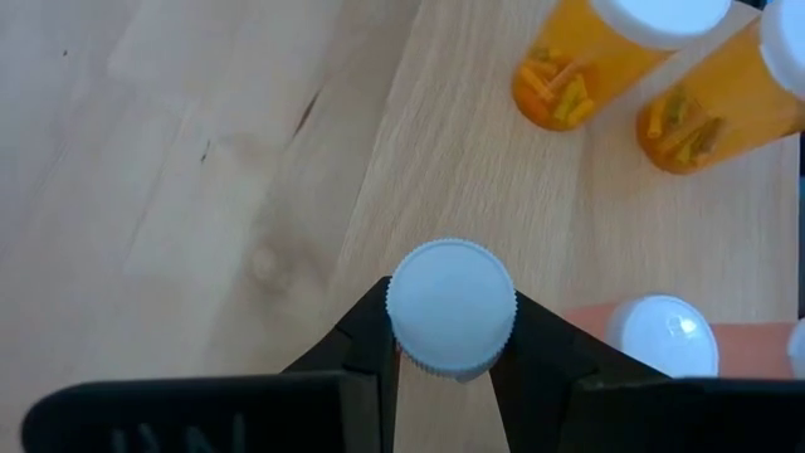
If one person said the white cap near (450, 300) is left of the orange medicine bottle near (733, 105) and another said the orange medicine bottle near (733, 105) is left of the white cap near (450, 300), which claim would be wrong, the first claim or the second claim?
the second claim

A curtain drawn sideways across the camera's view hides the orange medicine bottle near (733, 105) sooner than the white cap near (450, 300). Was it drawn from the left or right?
right

